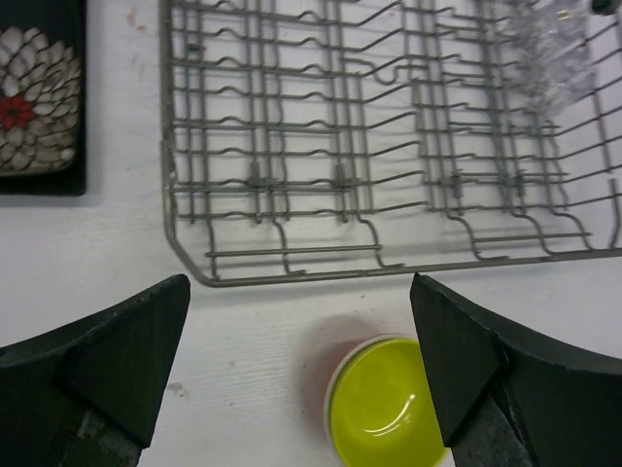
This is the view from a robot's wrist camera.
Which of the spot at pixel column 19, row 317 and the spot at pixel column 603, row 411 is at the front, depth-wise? the spot at pixel column 603, row 411
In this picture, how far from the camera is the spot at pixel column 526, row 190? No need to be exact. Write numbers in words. forty-four centimetres
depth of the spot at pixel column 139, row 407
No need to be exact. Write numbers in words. eleven centimetres
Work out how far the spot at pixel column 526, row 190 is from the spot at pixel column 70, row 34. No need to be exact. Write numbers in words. forty-seven centimetres
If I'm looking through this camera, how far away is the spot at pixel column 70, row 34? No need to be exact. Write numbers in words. thirty centimetres
